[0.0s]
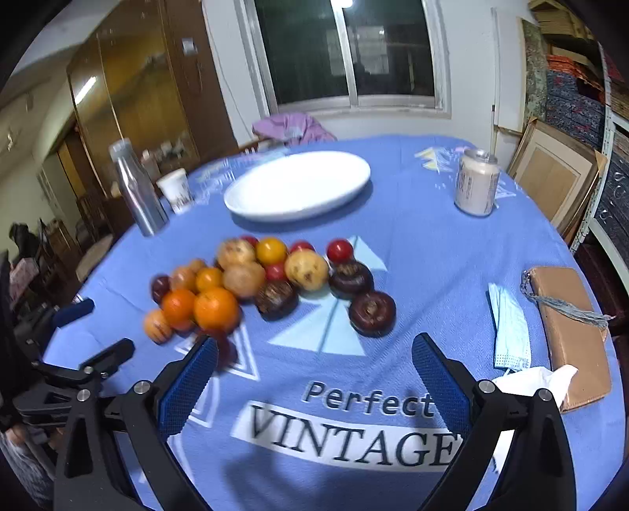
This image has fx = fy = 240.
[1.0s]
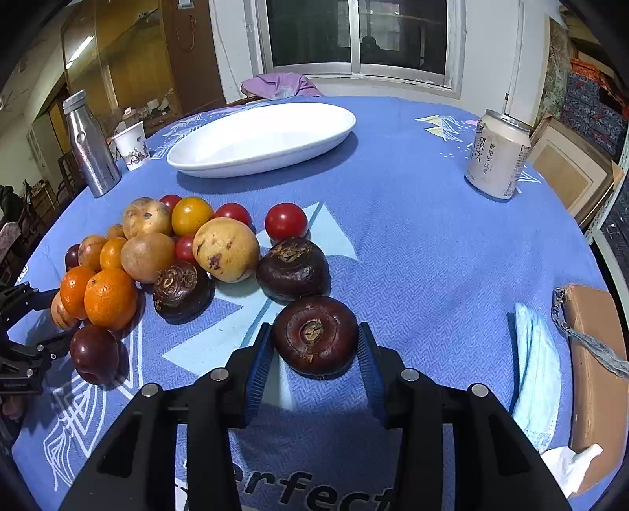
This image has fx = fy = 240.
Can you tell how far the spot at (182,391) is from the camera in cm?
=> Roughly 6.8 cm.
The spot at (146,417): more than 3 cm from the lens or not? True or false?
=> True.
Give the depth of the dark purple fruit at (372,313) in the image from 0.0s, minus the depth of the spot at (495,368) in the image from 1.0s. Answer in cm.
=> 9.8 cm.
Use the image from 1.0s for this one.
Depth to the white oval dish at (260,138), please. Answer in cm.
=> Roughly 32.0 cm.
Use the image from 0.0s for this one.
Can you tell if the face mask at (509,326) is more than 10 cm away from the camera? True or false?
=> True.
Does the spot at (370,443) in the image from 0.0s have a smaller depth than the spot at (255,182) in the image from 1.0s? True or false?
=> True.
